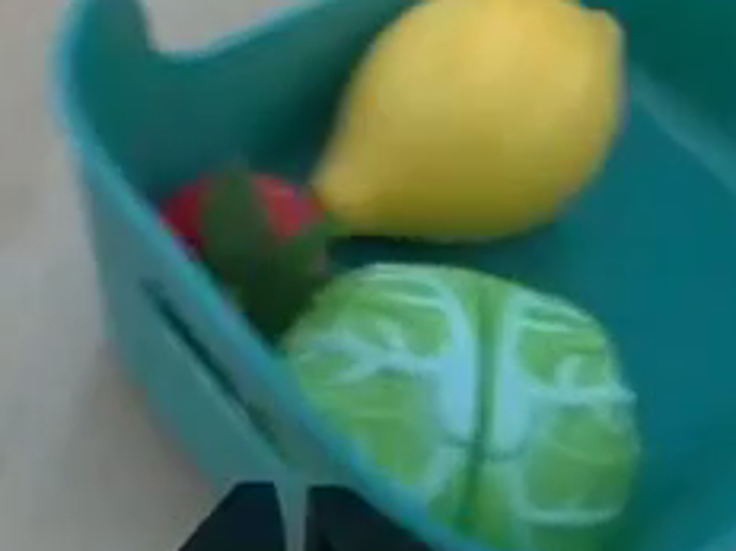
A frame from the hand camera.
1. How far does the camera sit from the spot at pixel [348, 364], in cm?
roughly 14.1 centimeters
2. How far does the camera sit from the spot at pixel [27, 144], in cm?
roughly 18.9 centimeters
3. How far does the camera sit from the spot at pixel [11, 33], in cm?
roughly 20.4 centimeters
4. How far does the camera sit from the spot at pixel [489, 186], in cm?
roughly 17.4 centimeters
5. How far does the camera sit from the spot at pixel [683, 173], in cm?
roughly 21.9 centimeters
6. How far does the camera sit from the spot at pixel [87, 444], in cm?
roughly 15.7 centimeters
